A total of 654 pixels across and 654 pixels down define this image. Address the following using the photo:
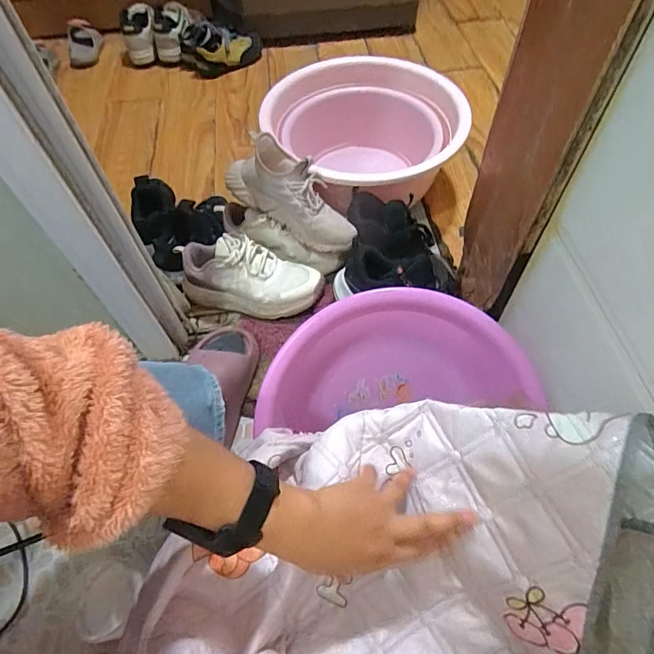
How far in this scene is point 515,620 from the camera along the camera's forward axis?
0.41m

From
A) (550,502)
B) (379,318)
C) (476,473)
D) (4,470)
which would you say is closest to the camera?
(4,470)

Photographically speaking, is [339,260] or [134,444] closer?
[134,444]

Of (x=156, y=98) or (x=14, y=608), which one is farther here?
(x=156, y=98)

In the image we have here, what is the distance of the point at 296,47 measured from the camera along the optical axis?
128.7cm

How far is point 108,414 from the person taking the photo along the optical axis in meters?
0.26

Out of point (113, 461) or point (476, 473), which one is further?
point (476, 473)

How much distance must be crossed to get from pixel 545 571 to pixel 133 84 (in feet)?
4.50

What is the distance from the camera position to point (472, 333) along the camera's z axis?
1.879 ft

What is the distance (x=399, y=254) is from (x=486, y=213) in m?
0.18

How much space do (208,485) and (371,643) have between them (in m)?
0.26

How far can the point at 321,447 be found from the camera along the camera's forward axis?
475 millimetres

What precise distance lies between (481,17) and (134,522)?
163.4 centimetres

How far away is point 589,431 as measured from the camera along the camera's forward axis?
371 millimetres

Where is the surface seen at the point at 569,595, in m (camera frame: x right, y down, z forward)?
(0.200, 0.221, 0.367)

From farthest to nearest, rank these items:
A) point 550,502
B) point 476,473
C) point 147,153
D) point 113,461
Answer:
point 147,153 > point 476,473 > point 550,502 > point 113,461

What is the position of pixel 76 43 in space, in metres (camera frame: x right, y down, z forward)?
(-0.726, -0.820, 1.290)

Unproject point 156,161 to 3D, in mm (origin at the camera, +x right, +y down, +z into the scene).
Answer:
(-395, -384, 1031)

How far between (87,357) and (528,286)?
0.52 m

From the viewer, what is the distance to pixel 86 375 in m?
0.26

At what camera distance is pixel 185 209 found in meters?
0.82

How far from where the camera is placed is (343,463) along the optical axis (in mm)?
469

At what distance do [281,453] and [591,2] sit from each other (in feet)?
1.63
